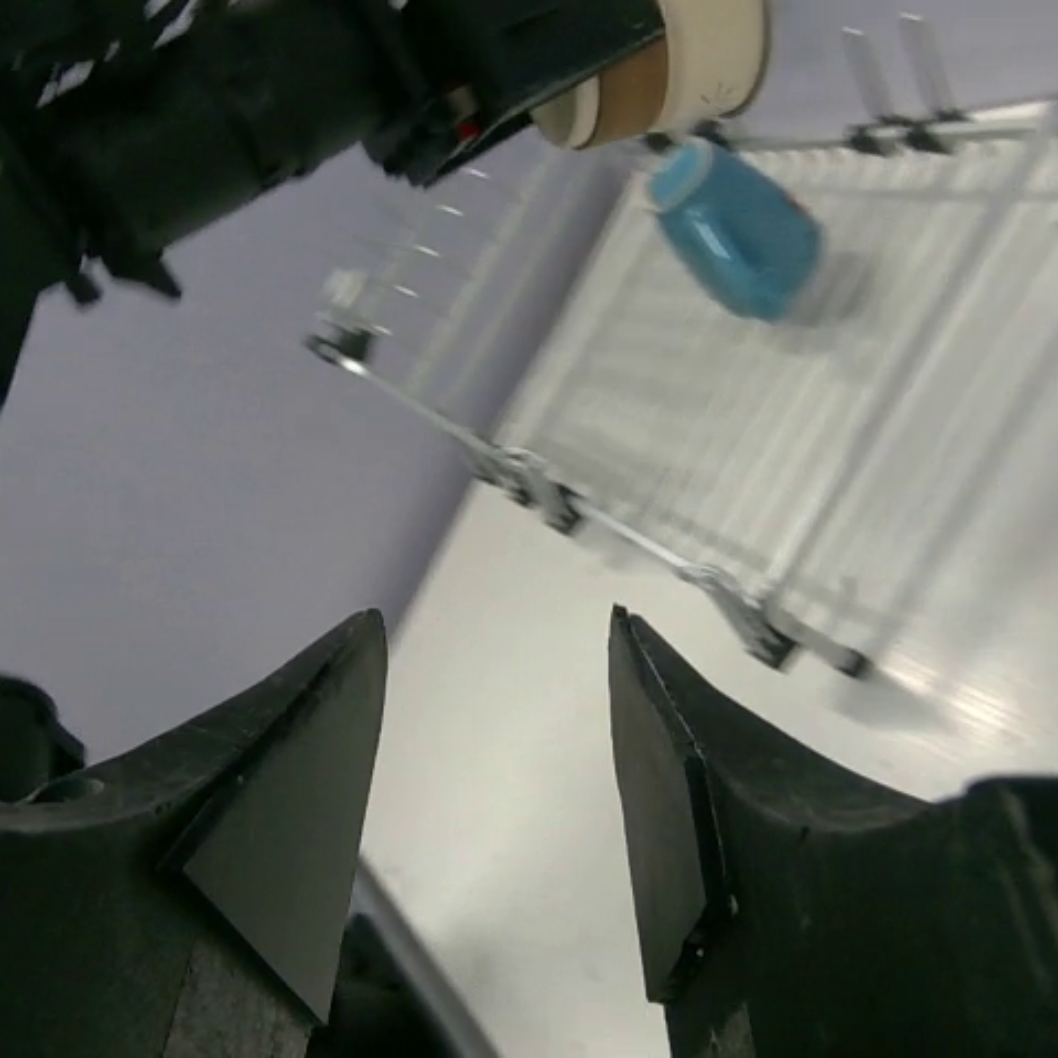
Operator: will need to grip the blue mug, how wide is it
Robot: 7.7 centimetres.
Operator: What length does the blue mug have?
Robot: 12.0 centimetres.
Operator: which of the blue mug and the dish rack does the camera see from farther away
Robot: The dish rack.
Operator: How far apart are the dish rack at (699, 435) and the blue mug at (743, 236) in real space, point to point?
Robot: 16.2 centimetres.
